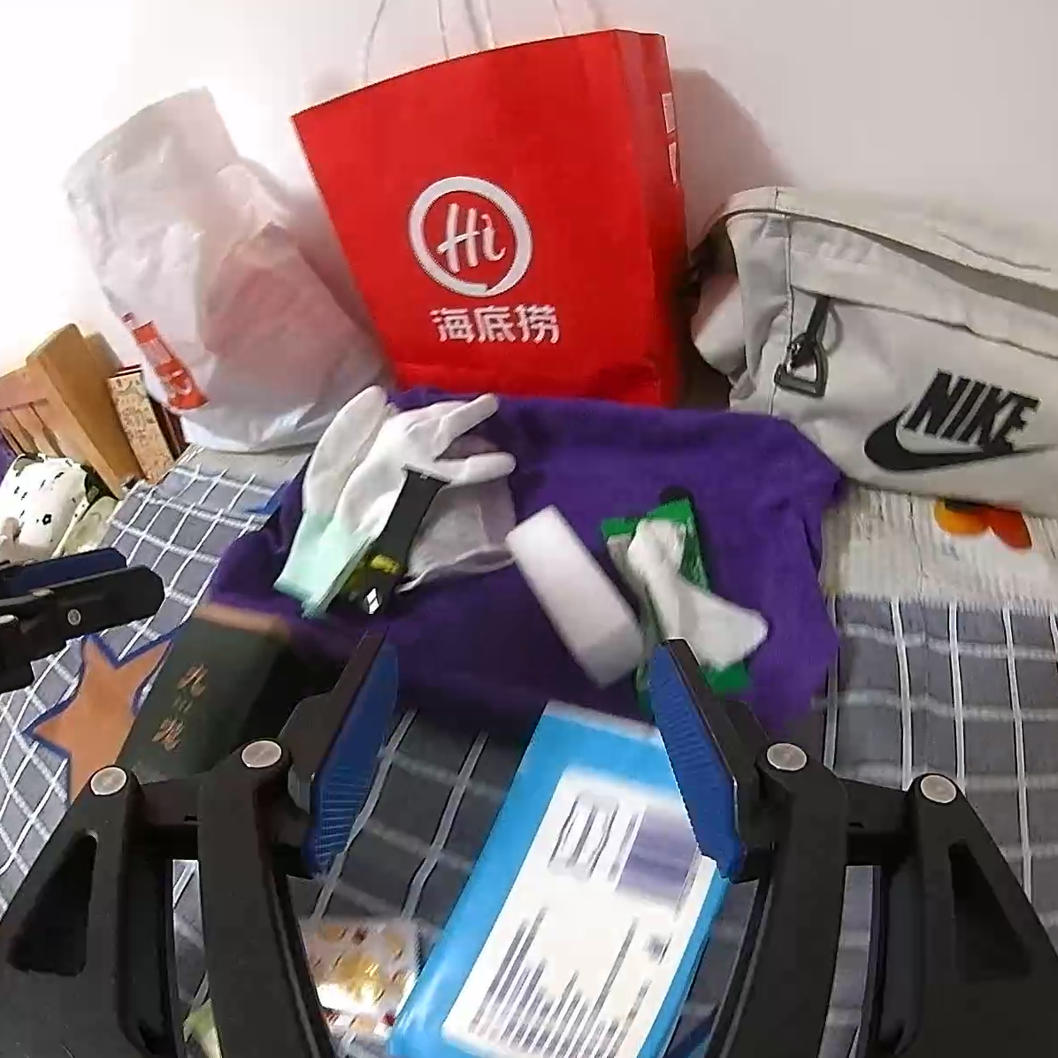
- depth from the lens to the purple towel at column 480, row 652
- 0.283 metres
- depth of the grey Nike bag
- 0.228 metres
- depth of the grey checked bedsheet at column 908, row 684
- 0.214 metres
